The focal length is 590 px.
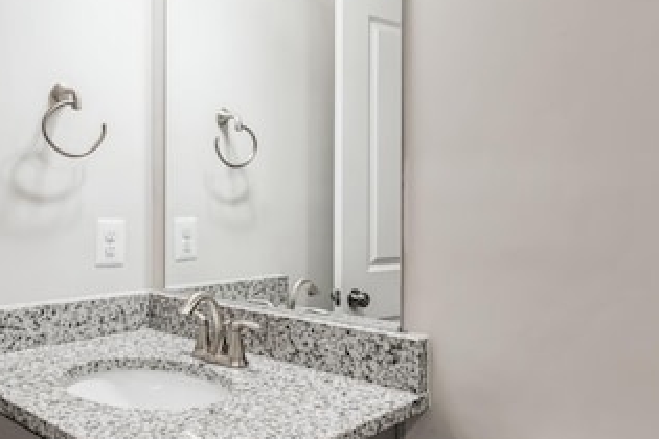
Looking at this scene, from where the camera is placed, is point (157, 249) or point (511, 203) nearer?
point (511, 203)

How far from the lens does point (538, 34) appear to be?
1.00 metres

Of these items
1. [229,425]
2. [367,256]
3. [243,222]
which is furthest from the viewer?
[243,222]

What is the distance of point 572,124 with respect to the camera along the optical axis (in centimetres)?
98

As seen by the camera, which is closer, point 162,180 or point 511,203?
point 511,203

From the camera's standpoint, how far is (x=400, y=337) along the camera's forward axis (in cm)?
111

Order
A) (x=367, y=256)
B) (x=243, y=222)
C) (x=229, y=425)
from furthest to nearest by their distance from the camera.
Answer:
1. (x=243, y=222)
2. (x=367, y=256)
3. (x=229, y=425)

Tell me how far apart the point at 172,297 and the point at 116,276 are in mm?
156

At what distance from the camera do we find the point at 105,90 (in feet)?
4.61

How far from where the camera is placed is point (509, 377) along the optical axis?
103 centimetres

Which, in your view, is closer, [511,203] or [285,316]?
[511,203]

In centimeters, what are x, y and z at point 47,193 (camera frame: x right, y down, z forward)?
(-66, -6, 129)

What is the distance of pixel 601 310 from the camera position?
0.96 m

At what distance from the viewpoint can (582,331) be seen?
3.20 feet

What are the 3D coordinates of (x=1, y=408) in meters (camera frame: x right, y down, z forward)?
(-0.57, 0.33, 0.94)

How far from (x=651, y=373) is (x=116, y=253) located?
1.11m

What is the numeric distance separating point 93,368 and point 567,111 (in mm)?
997

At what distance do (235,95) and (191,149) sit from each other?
0.59ft

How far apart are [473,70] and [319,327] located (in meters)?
0.55

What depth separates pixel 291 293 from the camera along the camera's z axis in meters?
1.30

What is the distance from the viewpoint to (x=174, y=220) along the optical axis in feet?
4.91

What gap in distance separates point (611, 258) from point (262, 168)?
73 centimetres

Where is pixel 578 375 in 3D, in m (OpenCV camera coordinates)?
(0.36, 0.23, 0.98)
